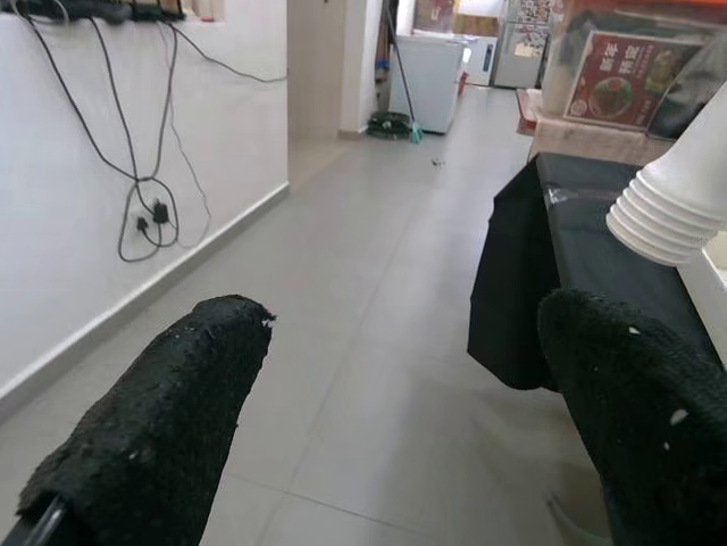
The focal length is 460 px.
Give me the range from the camera to the surface at (197,388). (in m) -> 0.070
Is the camera closer to the surface at (177,267) than to the surface at (1,276)? Reply YES or NO. -> NO
Depth reading at the surface at (629,334) (m)? -> 0.075
Tell me how far into the scene the surface at (110,304) sits, measured from the camera. (in m) -> 1.415
Could you work out the distance between the surface at (177,267) and the surface at (1,276) (m)? -> 0.627
What's the distance to the surface at (120,316) from the camera position (m)? -> 1.443
If I'm looking through this camera, how far away is the surface at (498,225) (m)? -> 0.857
how far the surface at (120,316) from the surface at (110,304)
(in m) -> 0.052
